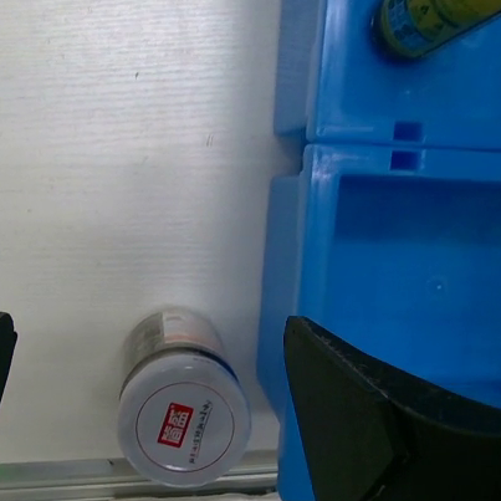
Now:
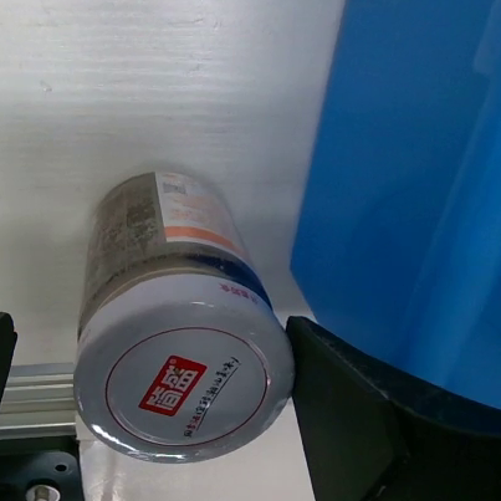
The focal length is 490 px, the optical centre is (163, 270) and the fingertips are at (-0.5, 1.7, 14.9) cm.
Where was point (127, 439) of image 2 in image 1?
[153, 468]
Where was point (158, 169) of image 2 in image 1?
[164, 310]
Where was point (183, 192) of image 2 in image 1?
[179, 319]
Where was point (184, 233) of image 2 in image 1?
[176, 340]
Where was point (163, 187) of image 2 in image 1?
[166, 318]
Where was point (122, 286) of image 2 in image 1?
[139, 367]
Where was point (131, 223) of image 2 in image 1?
[146, 339]
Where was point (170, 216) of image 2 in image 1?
[169, 333]
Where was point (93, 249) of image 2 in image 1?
[123, 357]
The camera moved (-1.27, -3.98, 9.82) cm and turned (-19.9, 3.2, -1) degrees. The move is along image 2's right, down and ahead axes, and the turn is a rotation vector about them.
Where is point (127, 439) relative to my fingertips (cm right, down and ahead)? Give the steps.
Same point in image 1: (153, 468)
Lens distortion: small
With the camera's turn undone = (153, 468) rotated by (19.9, -3.2, 1) degrees = (125, 288)
Disparity in y = 288 − 439 = -151 px
Pixels from centre = 288 − 270 = 18 px
Depth = (focal length × move down − pixels from centre × move ahead) ÷ disparity = (490 × (-3.98) − 18 × 9.82) ÷ (-151) = (-1950.2 − 176.76) ÷ (-151) = -2126.96 ÷ (-151) = 14.1 cm
Right of the camera = (x − centre x) × depth ÷ focal length = (127 − 163) × 14.1 ÷ 490 = -1.0 cm
Down from the camera = (y − centre y) × depth ÷ focal length = (439 − 270) × 14.1 ÷ 490 = 4.9 cm
Offset = (right, down, depth) − fingertips = (-1.0, 4.9, 14.1) − (-0.5, 1.7, 14.9) = (-0.5, 3.2, -0.8) cm
Between the fingers? maybe
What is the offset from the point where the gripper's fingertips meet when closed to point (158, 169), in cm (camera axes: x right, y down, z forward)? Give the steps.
Same point in image 1: (164, 310)
Lens distortion: small
With the camera's turn undone = (164, 310) rotated by (19.9, -3.2, 1) degrees = (137, 136)
Disparity in y = 136 − 169 = -33 px
Pixels from centre = 136 − 270 = -134 px
Depth = (focal length × move down − pixels from centre × move ahead) ÷ disparity = (490 × (-3.98) − (-134) × 9.82) ÷ (-33) = (-1950.2 − (-1315.88)) ÷ (-33) = -634.32 ÷ (-33) = 19.2 cm
Right of the camera = (x − centre x) × depth ÷ focal length = (158 − 163) × 19.2 ÷ 490 = -0.2 cm
Down from the camera = (y − centre y) × depth ÷ focal length = (169 − 270) × 19.2 ÷ 490 = -4.0 cm
Offset = (right, down, depth) − fingertips = (-0.2, -4.0, 19.2) − (-0.5, 1.7, 14.9) = (0.3, -5.7, 4.3) cm
Between the fingers? no
